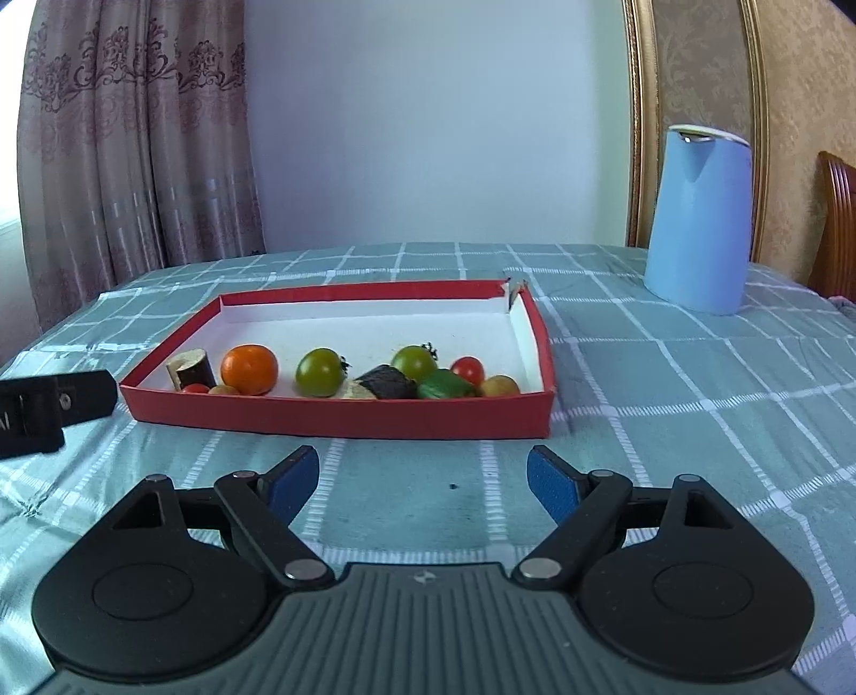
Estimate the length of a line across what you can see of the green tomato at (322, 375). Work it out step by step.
Actual size ≈ 3.4 cm
Edge pixels: (298, 363), (341, 385)
Size in the image = √((341 − 298)² + (385 − 363)²) = 48 px
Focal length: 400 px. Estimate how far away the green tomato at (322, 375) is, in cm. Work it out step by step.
Depth = focal length × actual size / size in the image = 400 × 3.4 / 48 = 28.3 cm
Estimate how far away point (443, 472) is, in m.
0.218
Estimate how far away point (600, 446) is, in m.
0.227
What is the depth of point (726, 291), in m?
0.392
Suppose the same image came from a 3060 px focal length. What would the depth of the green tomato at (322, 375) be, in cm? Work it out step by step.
Depth = focal length × actual size / size in the image = 3060 × 3.4 / 48 = 216.8 cm
